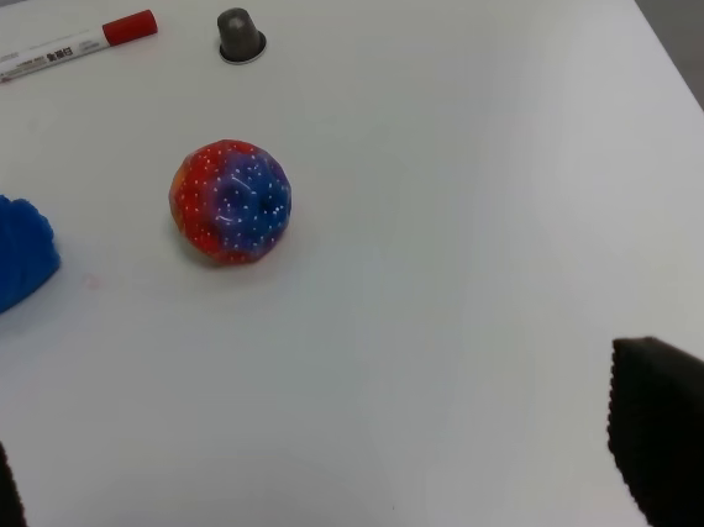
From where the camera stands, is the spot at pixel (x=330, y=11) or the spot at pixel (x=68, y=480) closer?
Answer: the spot at pixel (x=68, y=480)
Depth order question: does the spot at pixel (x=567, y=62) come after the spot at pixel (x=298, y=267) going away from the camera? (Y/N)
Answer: Y
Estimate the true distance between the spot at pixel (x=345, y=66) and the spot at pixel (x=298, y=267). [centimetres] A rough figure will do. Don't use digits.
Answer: fifteen centimetres
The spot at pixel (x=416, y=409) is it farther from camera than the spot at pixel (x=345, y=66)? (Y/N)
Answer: N
